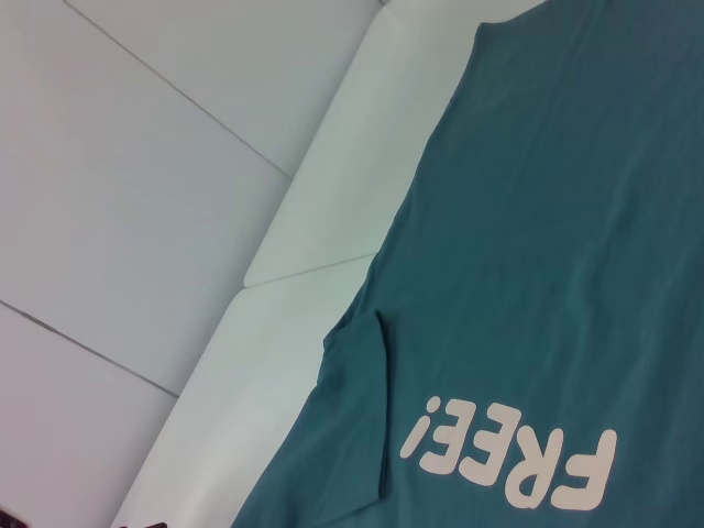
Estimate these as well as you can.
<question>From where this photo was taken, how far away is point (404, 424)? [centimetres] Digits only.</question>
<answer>51.2</answer>
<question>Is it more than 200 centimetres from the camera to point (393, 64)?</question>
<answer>no</answer>
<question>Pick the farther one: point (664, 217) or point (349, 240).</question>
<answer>point (349, 240)</answer>
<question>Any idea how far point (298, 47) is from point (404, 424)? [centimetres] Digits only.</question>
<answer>76.9</answer>
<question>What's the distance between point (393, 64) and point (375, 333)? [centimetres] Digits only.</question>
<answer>53.9</answer>
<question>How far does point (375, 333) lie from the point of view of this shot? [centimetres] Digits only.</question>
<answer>60.7</answer>
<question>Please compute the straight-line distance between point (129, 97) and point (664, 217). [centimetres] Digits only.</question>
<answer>73.7</answer>
